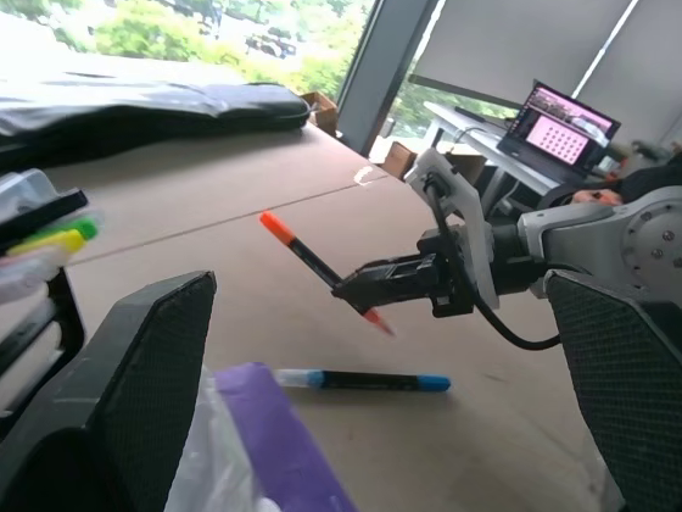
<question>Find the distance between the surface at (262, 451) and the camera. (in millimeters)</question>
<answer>About 245 millimeters</answer>
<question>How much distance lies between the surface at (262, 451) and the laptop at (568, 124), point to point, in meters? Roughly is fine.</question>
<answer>About 1.63 meters</answer>
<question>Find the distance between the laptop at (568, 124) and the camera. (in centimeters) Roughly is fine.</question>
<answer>About 158 centimeters</answer>
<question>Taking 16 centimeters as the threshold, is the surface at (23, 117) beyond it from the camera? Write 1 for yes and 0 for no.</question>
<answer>1</answer>
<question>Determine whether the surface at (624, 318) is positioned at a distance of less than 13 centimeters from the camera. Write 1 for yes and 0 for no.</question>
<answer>1</answer>
